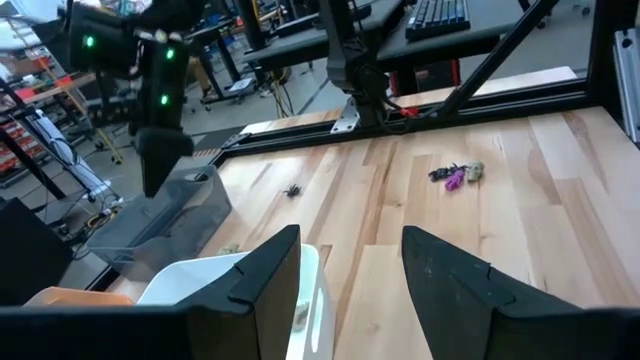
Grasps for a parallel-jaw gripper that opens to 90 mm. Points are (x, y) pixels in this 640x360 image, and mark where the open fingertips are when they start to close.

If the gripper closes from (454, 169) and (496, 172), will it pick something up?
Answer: Yes

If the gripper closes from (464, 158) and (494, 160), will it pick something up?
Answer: No

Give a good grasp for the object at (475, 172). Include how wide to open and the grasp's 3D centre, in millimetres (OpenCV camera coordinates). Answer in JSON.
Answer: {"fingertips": [[458, 173], [491, 175]], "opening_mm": 42, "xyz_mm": [207, -12, 443]}

